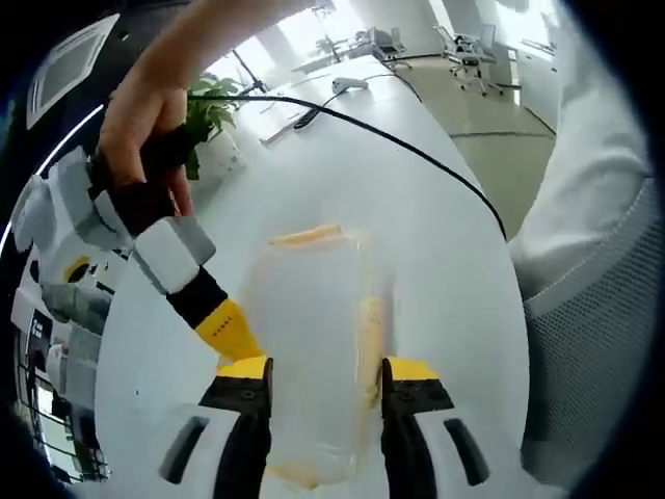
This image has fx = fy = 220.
Please verify whether the lens is less than 90 cm from the potted plant located at (213, 120). Yes or no?
Yes

Please verify whether the lens is less than 180 cm from the spot at (500, 168). Yes or no?
Yes

Please verify whether the lens is less than 31 cm from the spot at (275, 347). Yes or no?
Yes

Please verify whether the lens is less than 84 cm from the spot at (274, 184). Yes or no?
Yes

